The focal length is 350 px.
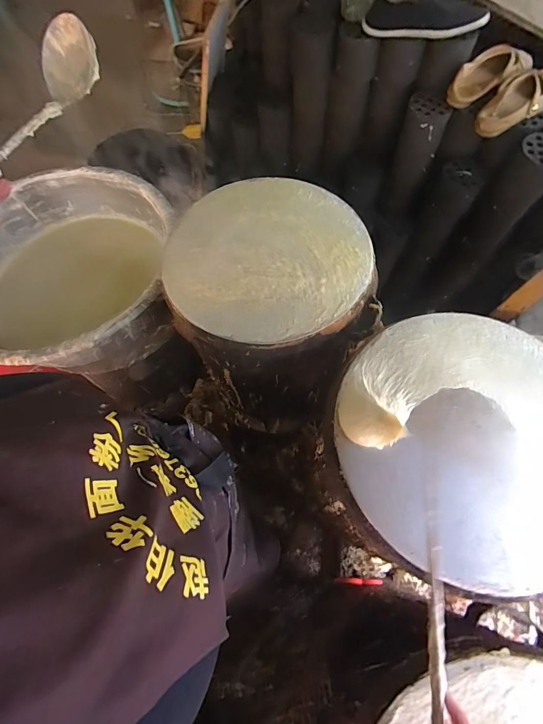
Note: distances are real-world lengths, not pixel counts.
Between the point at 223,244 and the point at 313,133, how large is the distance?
23.84 inches

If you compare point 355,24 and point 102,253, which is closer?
point 355,24

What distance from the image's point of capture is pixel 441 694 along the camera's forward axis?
317 millimetres

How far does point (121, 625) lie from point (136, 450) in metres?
0.161

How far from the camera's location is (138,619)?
0.761 feet

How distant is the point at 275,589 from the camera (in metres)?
1.173

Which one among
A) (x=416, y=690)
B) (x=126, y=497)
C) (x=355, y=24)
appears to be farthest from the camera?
(x=355, y=24)

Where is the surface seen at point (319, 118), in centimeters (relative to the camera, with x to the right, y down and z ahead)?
(13.2, -67.1, 96.6)

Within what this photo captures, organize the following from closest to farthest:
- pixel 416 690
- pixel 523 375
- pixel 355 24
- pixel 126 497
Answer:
pixel 126 497
pixel 416 690
pixel 523 375
pixel 355 24

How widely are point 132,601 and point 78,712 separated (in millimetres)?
54

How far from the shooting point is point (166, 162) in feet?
4.318

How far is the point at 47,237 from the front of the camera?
1018mm

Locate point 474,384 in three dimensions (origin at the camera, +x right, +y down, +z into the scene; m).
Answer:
(0.292, 0.033, 0.503)

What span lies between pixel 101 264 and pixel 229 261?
64.9 cm

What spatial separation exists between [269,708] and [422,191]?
53.62 inches

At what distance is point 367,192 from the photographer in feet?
3.317

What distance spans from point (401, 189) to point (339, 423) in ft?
2.552

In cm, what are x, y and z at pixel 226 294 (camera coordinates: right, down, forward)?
(-7.7, -11.6, 60.0)

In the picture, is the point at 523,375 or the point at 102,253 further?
the point at 102,253

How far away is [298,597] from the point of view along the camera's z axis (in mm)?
1146

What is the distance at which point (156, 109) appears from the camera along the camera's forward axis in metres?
2.084

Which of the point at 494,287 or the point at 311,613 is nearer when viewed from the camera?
the point at 311,613

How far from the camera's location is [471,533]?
433 millimetres
